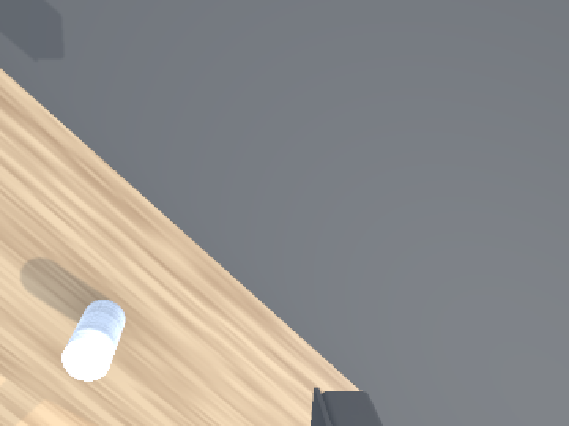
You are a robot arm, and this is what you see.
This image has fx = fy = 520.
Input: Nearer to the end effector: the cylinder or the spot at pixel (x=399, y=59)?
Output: cylinder
